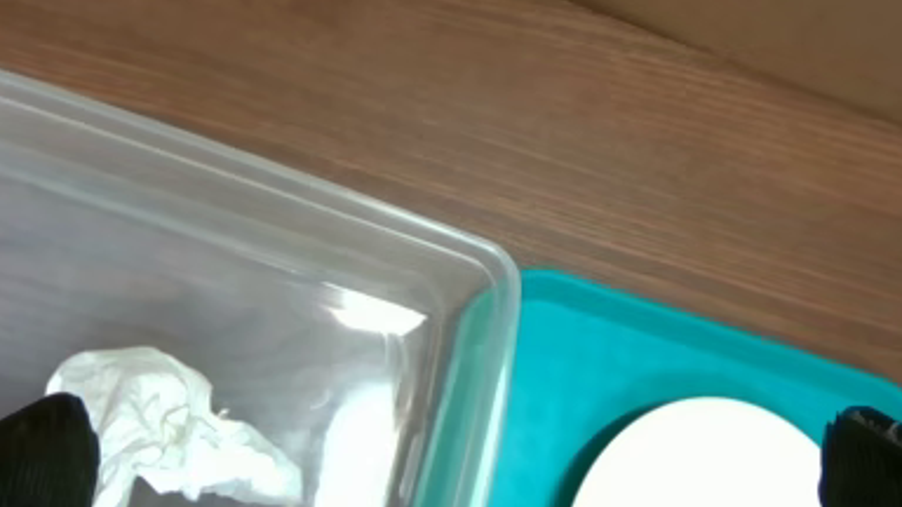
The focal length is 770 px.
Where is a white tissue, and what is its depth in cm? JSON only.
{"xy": [196, 451], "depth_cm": 31.9}
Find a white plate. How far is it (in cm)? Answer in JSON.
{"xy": [698, 498], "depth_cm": 41.2}
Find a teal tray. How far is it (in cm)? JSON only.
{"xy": [618, 355], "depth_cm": 43.1}
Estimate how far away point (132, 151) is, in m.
0.321
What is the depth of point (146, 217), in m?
0.384
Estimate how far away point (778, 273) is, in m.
0.485
